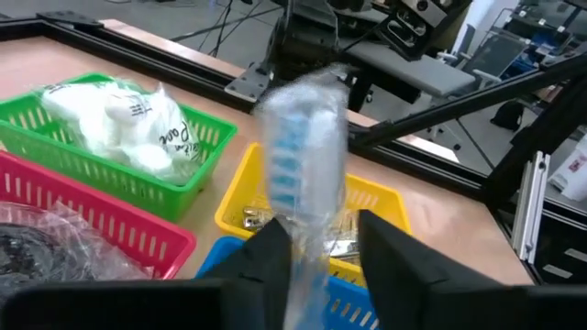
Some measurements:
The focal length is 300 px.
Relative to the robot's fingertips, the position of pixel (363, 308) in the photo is lower.
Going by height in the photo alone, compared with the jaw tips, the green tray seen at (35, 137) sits higher.
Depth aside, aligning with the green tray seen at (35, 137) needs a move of 18.2 cm left and 0.8 cm up.
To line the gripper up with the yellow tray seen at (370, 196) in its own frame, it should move 6.0 cm right and 6.8 cm down.
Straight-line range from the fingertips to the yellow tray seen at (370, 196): 18.6 cm.
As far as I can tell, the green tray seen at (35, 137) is 19.3 cm from the camera.
